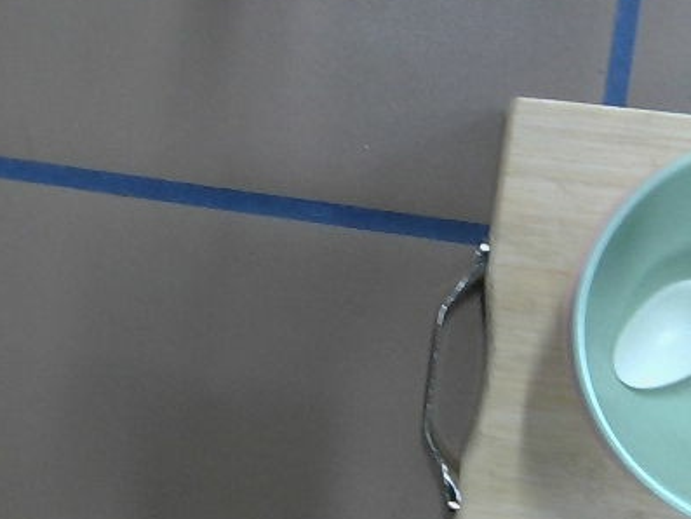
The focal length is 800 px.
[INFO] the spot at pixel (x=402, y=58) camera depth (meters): 0.355
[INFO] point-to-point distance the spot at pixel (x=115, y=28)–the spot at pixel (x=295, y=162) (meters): 0.102
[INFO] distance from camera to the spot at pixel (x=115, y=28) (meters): 0.364
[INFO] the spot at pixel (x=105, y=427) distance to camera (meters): 0.354
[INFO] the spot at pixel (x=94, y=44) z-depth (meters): 0.364
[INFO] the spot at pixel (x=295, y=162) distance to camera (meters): 0.355
